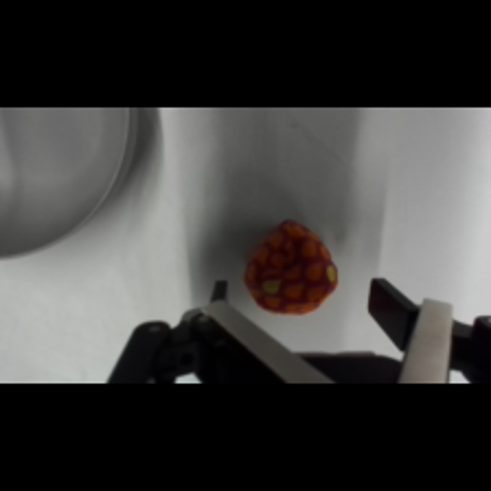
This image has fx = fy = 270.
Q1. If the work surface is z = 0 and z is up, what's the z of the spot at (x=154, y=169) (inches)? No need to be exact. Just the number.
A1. 0

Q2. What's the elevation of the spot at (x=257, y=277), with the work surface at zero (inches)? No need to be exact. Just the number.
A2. 2

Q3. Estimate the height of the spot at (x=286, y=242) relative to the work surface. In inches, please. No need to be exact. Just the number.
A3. 2

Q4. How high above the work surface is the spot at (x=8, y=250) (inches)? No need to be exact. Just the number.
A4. 2

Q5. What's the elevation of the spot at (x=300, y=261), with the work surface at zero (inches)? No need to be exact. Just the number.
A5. 2

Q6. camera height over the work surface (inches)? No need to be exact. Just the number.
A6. 8

